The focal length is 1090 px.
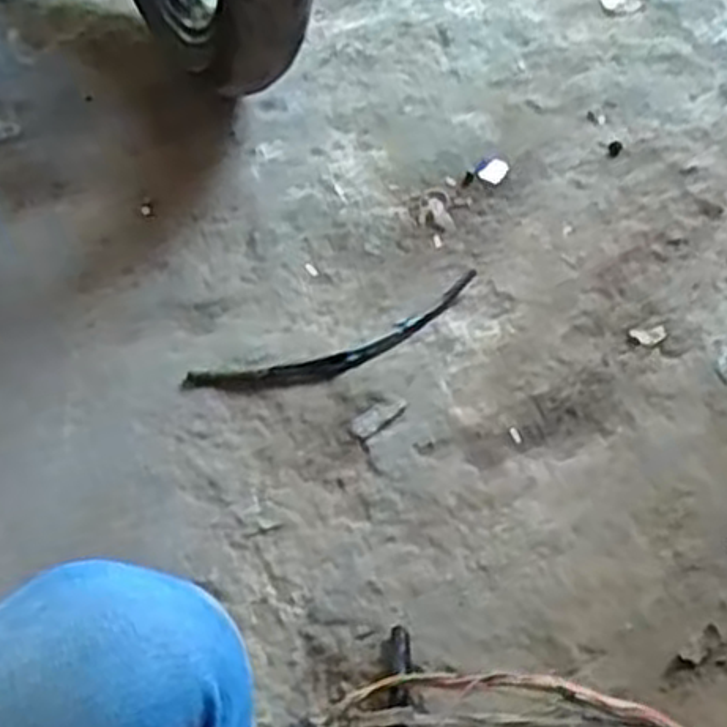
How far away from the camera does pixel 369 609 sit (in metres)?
0.80

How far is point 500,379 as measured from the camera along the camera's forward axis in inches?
37.21

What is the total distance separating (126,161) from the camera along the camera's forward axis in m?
1.12

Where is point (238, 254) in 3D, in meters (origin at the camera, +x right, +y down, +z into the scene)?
(-0.116, -0.099, 1.030)

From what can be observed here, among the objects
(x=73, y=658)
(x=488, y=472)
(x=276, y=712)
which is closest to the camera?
(x=73, y=658)

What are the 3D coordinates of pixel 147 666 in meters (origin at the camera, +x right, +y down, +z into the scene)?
(-0.080, 0.112, 0.395)

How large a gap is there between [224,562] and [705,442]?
15.89 inches

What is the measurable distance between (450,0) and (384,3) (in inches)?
2.92

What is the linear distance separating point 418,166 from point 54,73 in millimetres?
406

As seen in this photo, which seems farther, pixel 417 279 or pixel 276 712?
pixel 417 279

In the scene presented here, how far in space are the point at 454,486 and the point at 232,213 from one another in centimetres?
36.4

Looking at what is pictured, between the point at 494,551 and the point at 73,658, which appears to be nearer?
the point at 73,658

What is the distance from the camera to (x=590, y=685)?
2.487 ft

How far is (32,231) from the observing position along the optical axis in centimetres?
105.9

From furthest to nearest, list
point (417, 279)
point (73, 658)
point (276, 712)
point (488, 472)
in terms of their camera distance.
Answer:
point (417, 279)
point (488, 472)
point (276, 712)
point (73, 658)

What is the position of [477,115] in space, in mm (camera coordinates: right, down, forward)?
(117, -252, 1150)

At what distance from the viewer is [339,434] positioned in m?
0.91

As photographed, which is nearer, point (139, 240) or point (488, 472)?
point (488, 472)

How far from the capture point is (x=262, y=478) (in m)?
0.88

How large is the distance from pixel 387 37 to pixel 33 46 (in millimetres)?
384

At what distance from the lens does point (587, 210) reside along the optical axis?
107.1cm

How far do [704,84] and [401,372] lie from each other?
47.4 cm

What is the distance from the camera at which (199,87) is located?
1.09 meters
